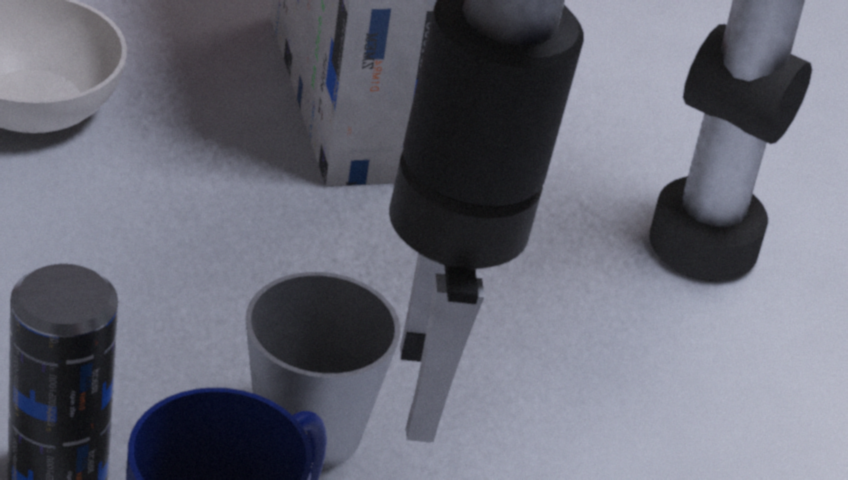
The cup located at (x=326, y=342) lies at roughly 1.3 metres from the camera.
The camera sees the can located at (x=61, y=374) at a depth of 1.1 metres.
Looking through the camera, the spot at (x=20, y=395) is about 1.1 metres away.
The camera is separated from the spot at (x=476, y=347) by 1.3 metres.
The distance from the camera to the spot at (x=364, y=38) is 1.4 metres.
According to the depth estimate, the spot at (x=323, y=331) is 1.3 metres from the camera.
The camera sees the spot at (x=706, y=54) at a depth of 1.3 metres.
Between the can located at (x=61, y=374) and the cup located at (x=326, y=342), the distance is 0.2 metres.
